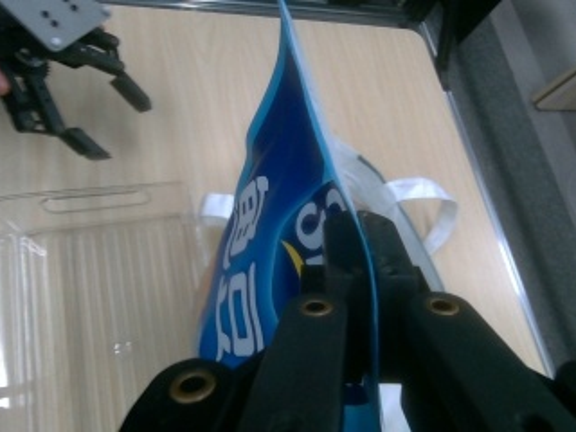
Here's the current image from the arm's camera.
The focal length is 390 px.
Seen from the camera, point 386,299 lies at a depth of 7.7 cm.
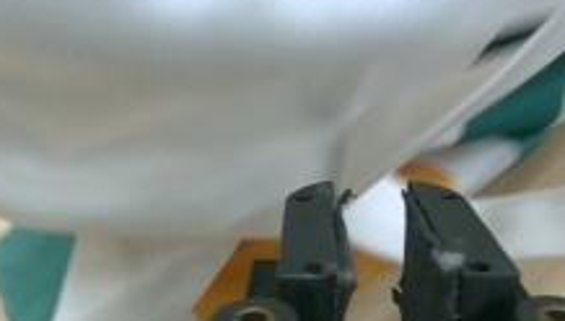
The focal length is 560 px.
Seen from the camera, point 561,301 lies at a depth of 6.9 cm.
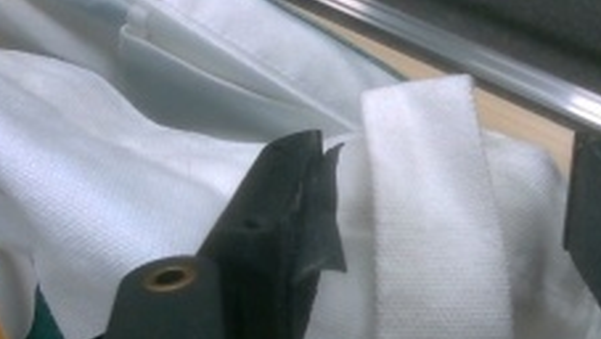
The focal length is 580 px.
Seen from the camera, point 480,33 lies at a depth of 131.6 cm.
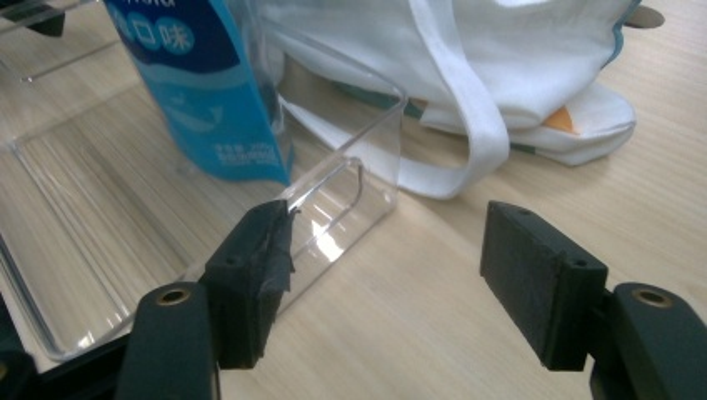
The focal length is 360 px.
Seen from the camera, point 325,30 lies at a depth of 23.8 cm.
